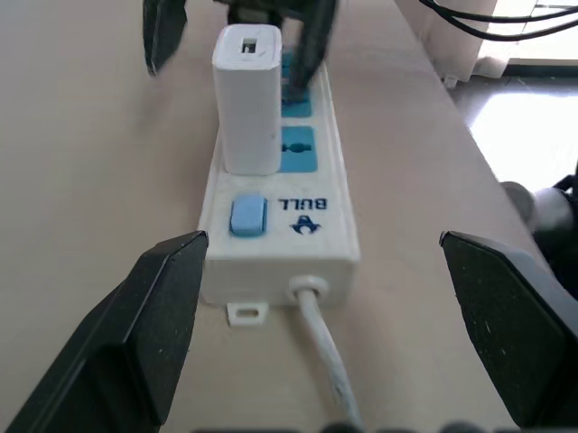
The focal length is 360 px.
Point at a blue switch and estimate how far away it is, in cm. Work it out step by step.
Location: (246, 215)
Edges: (230, 215), (266, 215)
Size in pixels = 266 - 230 = 36 px
True size: about 1.3 cm
Depth = focal length * true size / size in pixels = 360 * 1.3 / 36 = 13.0 cm
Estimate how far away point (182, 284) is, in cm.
8.2
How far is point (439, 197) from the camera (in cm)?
18.7
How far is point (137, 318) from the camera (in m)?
0.061
